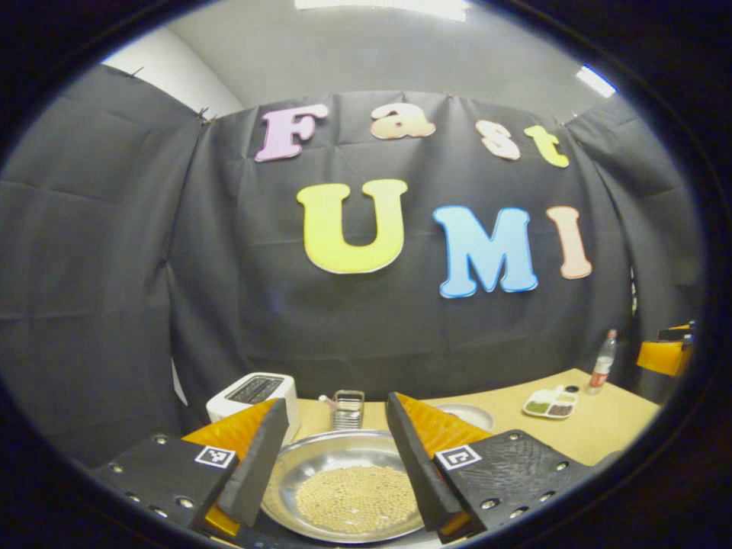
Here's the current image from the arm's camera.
**which one is more distant the spot at pixel (284, 138) or the spot at pixel (481, 374)
[A] the spot at pixel (284, 138) [B] the spot at pixel (481, 374)**
[A]

**Tell me how far it is between the spot at pixel (265, 274) and the spot at pixel (183, 233).
[A] 19.4cm [B] 9.1cm [C] 41.3cm**
[C]

**How far off is the spot at pixel (487, 118) from whoever took this picture?
[A] 42.6cm [B] 22.3cm [C] 81.2cm [D] 155.1cm**
[C]

